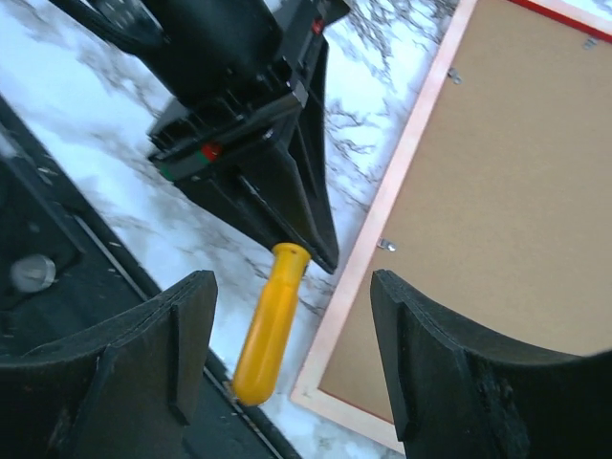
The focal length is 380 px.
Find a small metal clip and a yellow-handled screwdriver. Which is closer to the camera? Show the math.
Small metal clip: pixel (383, 243), depth ~ 30.6 cm
Yellow-handled screwdriver: pixel (258, 368), depth ~ 14.6 cm
Compare the depths: 14.6 < 30.6
Closer: yellow-handled screwdriver
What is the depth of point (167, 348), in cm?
9.8
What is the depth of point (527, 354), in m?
0.066
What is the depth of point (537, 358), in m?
0.062
